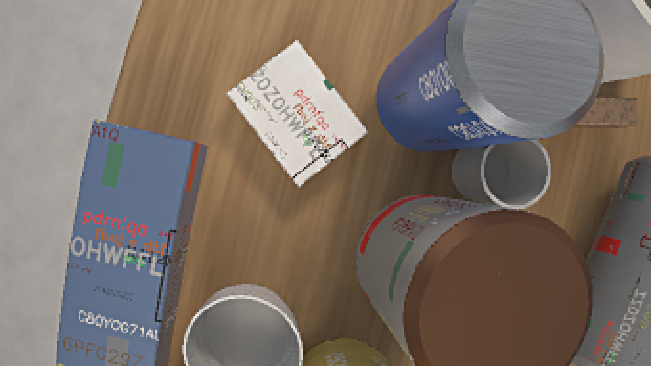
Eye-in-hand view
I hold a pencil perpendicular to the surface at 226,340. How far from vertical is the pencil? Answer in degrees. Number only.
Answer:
0
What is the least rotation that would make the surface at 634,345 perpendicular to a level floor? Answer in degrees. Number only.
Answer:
61
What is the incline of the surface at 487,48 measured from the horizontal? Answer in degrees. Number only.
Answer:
0
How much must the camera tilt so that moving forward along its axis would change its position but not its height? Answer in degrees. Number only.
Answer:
86
